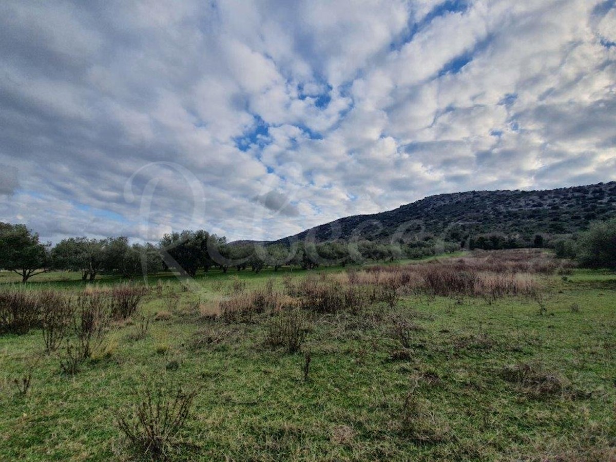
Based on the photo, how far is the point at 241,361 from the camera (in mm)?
5145

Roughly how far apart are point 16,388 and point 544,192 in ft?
324

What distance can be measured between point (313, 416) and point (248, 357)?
236cm

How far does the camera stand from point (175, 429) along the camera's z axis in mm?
3066

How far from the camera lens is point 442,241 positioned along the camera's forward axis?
1778 inches

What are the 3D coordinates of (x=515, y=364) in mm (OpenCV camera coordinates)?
(3482, 2234, 4586)

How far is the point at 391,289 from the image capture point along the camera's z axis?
12.6 m

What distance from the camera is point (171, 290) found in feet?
50.5

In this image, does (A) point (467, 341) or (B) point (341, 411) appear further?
(A) point (467, 341)

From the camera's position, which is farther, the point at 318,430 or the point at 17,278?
the point at 17,278

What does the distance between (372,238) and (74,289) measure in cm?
5542

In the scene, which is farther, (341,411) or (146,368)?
(146,368)

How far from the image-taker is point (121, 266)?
26406mm

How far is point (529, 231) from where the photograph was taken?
47.4 m

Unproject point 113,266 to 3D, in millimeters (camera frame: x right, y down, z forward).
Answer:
(-18828, 3407, 26500)

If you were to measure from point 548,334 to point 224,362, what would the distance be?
7246 mm

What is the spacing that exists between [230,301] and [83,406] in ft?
16.9

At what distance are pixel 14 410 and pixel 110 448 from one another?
1.82 m

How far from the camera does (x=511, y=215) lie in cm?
6209

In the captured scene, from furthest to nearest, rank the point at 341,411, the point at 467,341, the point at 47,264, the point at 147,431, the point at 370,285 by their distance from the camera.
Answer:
the point at 47,264 → the point at 370,285 → the point at 467,341 → the point at 341,411 → the point at 147,431

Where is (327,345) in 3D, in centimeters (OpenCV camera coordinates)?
(42, 245, 586)

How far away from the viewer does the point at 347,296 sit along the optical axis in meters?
9.50

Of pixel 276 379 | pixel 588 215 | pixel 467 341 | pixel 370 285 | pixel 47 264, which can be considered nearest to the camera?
pixel 276 379
